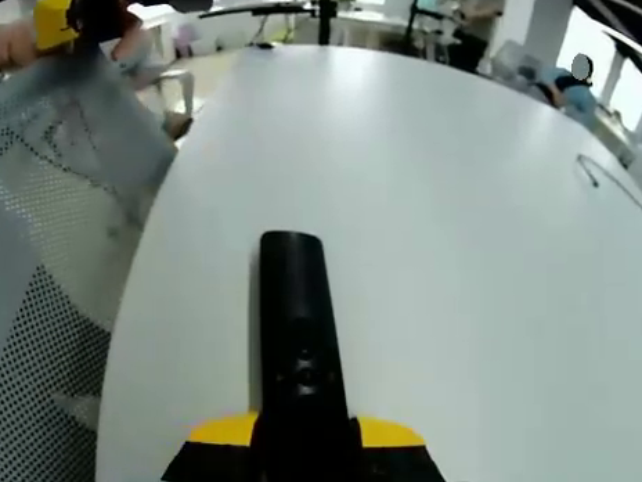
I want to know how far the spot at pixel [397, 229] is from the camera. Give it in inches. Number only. 7.7
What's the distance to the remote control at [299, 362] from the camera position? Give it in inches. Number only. 4.2
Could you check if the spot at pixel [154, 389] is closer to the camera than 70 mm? No
